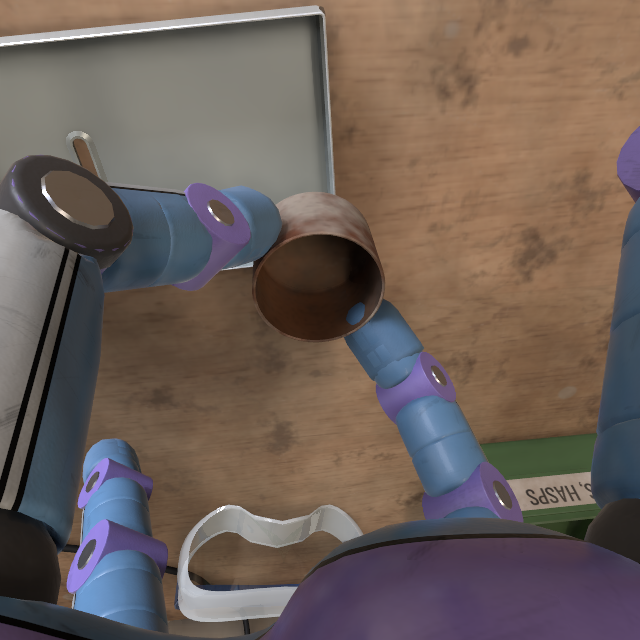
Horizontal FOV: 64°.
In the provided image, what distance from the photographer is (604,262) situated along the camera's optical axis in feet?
0.965

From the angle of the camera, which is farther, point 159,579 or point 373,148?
point 373,148

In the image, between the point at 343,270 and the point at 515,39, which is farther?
the point at 515,39

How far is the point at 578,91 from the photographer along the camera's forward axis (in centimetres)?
23.1

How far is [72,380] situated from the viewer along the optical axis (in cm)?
6.8

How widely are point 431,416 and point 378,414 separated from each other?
0.666ft

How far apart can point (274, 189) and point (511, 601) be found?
0.233 metres

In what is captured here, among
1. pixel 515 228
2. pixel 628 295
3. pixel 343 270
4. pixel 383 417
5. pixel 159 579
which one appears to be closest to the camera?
pixel 628 295

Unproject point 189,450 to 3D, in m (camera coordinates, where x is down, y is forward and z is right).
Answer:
(0.094, 0.365, -0.094)

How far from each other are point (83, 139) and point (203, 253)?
14.4 centimetres

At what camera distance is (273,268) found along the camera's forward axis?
0.188m

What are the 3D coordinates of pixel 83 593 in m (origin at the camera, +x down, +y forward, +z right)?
(0.074, 0.138, -0.064)

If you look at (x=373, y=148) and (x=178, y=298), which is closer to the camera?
(x=373, y=148)

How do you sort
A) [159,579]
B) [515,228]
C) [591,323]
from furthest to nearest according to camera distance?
[591,323]
[515,228]
[159,579]

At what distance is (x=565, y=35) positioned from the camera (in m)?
0.216

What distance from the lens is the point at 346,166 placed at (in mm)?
243

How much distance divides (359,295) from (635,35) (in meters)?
0.170

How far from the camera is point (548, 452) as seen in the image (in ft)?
1.256

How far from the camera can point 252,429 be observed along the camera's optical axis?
357 mm

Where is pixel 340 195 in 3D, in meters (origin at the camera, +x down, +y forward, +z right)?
(-0.062, 0.252, 0.010)

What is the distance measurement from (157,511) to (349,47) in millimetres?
362

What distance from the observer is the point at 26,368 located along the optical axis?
63mm

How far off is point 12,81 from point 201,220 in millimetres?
150
